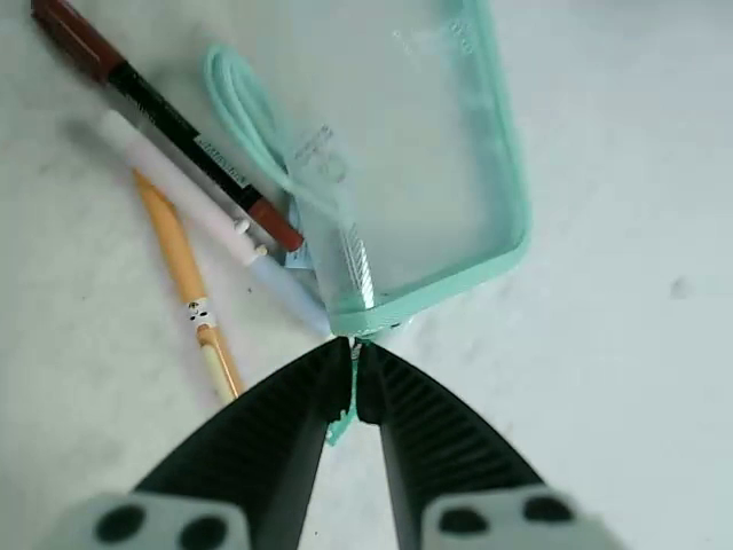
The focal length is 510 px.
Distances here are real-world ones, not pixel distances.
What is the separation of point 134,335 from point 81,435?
4.4 cm

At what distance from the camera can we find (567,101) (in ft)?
0.941

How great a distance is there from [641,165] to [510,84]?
3.89 inches

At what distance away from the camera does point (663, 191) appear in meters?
0.313

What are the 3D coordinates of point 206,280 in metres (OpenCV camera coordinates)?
(-0.074, 0.002, 0.221)

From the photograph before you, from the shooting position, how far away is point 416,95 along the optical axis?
25.5cm

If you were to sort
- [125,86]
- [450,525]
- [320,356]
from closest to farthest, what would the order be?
[450,525] < [320,356] < [125,86]

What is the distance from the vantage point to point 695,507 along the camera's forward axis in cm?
32.5

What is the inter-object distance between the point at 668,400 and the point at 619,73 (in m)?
0.197

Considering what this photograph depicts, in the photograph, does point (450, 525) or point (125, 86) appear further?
point (125, 86)

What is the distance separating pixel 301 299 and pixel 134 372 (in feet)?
0.242

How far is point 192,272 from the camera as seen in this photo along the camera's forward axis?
0.214 metres

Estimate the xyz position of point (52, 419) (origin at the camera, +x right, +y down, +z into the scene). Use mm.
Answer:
(-127, 56, 202)

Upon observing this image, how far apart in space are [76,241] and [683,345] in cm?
33.3

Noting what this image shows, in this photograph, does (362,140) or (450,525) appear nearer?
(450,525)

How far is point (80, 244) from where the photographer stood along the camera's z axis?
0.672 ft

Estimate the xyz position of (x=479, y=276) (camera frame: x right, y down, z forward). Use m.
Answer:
(0.048, 0.001, 0.247)

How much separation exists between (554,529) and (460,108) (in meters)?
0.227

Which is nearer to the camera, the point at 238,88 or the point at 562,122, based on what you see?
the point at 238,88

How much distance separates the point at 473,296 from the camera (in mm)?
270

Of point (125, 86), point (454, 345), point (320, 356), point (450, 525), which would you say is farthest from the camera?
point (454, 345)

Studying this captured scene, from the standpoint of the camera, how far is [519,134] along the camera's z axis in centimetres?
27.7

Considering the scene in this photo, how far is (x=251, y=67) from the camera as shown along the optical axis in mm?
224
